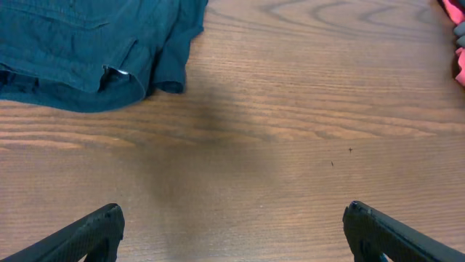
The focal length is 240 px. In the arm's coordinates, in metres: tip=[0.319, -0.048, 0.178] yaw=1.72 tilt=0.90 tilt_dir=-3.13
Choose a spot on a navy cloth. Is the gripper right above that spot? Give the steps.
Navy cloth: at (92, 52)
Where the gripper would land: (203, 230)
Offset right in the image: about -0.156 m
Offset up in the image: about 0.204 m
Image right, in the arm's axes = (cos(yaw), sin(yaw)) = (cos(1.72), sin(1.72)) = (-0.149, 0.989)
Image up, in the arm's axes = (-sin(yaw), cos(yaw)) = (-0.989, -0.149)
Move = offset right * image right + offset up * image up = -0.156 * (-0.149, 0.989) + 0.204 * (-0.989, -0.149) = (-0.179, -0.185) m
Goal = tip + move = (0.319, -0.048) + (-0.179, -0.185) = (0.140, -0.233) m
Length of the move = sqrt((-0.179)^2 + (-0.185)^2) = 0.257 m
Lined up (within 0.02 m)? 0.257 >= 0.02, so no
